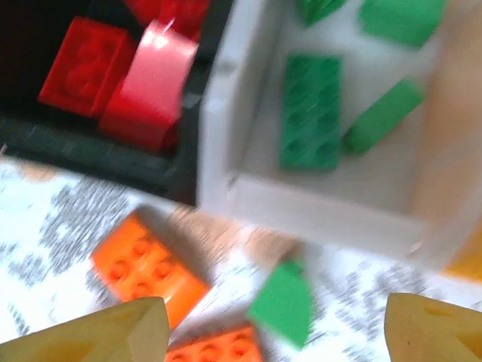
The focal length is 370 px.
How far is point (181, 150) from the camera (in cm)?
15.8
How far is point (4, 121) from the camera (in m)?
0.17
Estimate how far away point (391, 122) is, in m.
0.19
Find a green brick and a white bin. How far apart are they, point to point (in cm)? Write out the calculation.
Green brick: at (284, 302), depth ≈ 17.4 cm
White bin: at (317, 205), depth ≈ 16.7 cm
Difference in the image plane ≈ 4.9 cm
Depth difference = 17.4 - 16.7 = 0.7 cm
Straight-line distance = √(difference in the image plane² + depth difference²) = √(4.9² + 0.7²) = 4.9 cm
